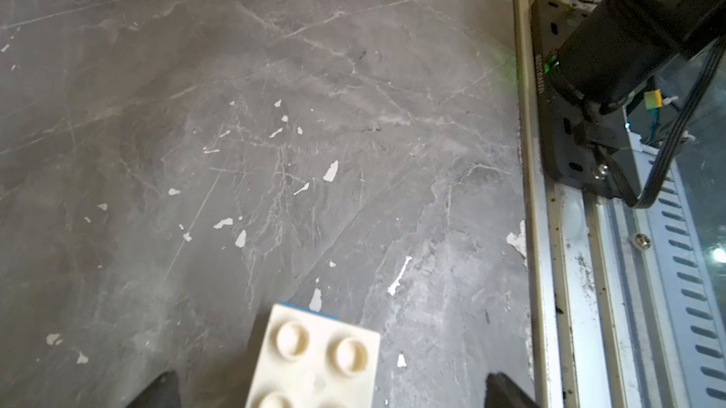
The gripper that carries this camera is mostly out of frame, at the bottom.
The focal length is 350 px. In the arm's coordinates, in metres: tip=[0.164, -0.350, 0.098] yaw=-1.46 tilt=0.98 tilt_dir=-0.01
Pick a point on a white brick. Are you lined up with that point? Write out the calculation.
White brick: at (313, 407)
Going straight down, the gripper lands at: (327, 392)
Error right in the image ≈ -0.004 m
Error up in the image ≈ -0.004 m
Image right, in the arm's axes = (cos(yaw), sin(yaw)) = (cos(-1.46), sin(-1.46)) = (0.111, -0.994)
Image up, in the arm's axes = (-sin(yaw), cos(yaw)) = (0.994, 0.111)
Move = error right × image right + error up × image up = -0.004 × (0.111, -0.994) + (-0.004) × (0.994, 0.111) = (-0.004, 0.004) m
Goal = tip + move = (0.164, -0.350) + (-0.004, 0.004) = (0.160, -0.346) m
Distance to move = √((-0.004)² + 0.004²) = 0.006 m
Lined up (within 0.02 m)? 0.006 < 0.02, so yes
